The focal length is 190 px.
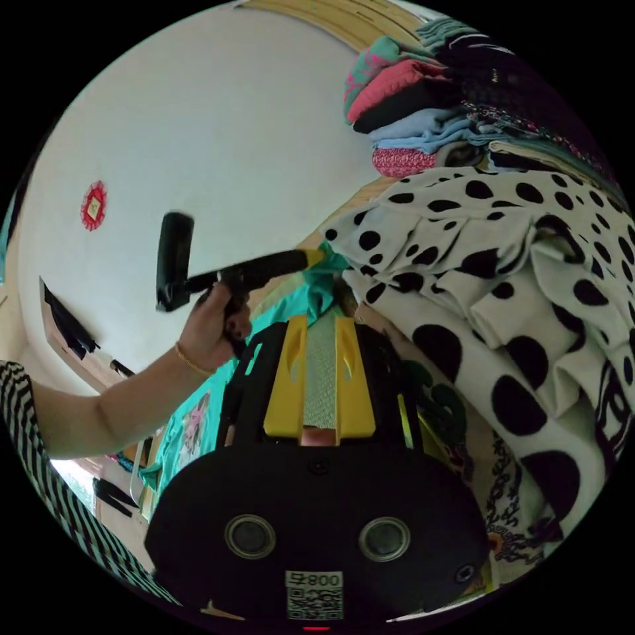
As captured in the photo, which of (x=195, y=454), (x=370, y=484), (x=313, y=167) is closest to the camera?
(x=370, y=484)

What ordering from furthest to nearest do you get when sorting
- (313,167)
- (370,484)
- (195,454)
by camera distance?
1. (313,167)
2. (195,454)
3. (370,484)

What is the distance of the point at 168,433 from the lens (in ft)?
2.025

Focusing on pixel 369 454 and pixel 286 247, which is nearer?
pixel 369 454

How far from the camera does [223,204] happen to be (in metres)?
0.689

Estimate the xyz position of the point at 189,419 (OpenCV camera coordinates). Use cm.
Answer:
(-49.4, 36.3, 55.1)

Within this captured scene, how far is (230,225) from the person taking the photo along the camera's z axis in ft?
2.457

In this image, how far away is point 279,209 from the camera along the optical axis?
2.474 feet

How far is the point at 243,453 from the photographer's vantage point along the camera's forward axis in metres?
0.046

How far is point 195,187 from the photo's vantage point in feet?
2.006

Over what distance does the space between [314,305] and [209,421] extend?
449 mm

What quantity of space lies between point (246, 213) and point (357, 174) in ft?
1.839

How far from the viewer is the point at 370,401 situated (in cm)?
6.8

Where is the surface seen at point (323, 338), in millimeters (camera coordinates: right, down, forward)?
(7, 27, 325)

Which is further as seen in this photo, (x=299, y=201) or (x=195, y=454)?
(x=299, y=201)

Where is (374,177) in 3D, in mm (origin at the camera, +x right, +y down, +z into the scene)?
(275, -719, 725)

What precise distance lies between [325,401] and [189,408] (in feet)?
2.282

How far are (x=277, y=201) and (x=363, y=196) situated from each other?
0.385m

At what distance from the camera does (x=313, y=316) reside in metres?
0.364

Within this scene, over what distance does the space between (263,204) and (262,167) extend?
0.180m

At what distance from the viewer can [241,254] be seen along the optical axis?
83.8 cm

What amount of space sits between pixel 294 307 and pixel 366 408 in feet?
1.298
